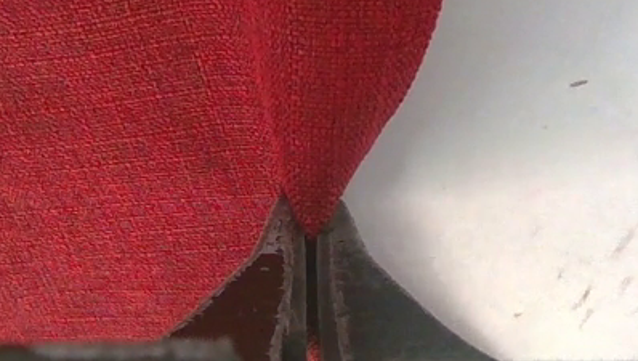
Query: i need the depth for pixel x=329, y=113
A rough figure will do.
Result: 13 cm
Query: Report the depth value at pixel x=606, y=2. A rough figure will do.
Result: 12 cm
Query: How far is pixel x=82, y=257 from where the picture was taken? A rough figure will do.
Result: 16 cm
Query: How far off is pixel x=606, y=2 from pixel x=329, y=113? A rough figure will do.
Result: 5 cm
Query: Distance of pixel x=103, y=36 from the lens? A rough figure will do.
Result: 13 cm
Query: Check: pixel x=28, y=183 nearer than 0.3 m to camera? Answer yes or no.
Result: yes
